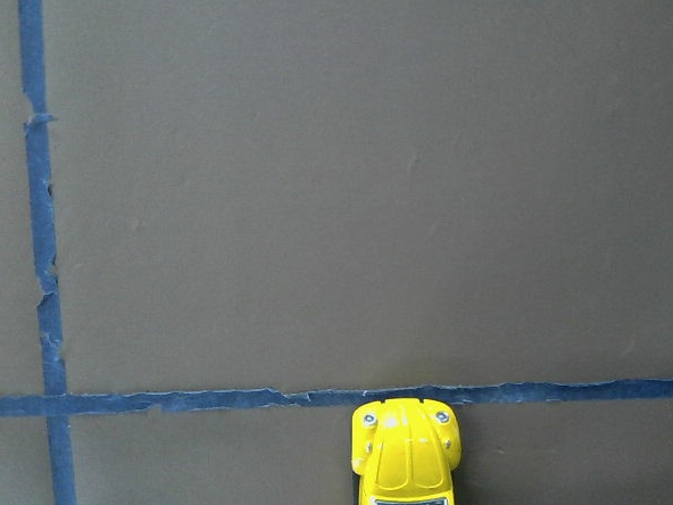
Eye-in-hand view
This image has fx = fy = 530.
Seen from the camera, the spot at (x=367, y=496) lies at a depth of 0.221 m.
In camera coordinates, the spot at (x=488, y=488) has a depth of 0.251 m.
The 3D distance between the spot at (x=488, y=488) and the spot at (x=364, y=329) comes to 0.098 m.
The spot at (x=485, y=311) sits 0.243 m from the camera.
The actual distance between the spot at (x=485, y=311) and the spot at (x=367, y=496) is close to 0.096 m.
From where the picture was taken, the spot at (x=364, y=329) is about 0.243 m away.
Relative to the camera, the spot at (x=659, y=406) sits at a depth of 0.248 m.
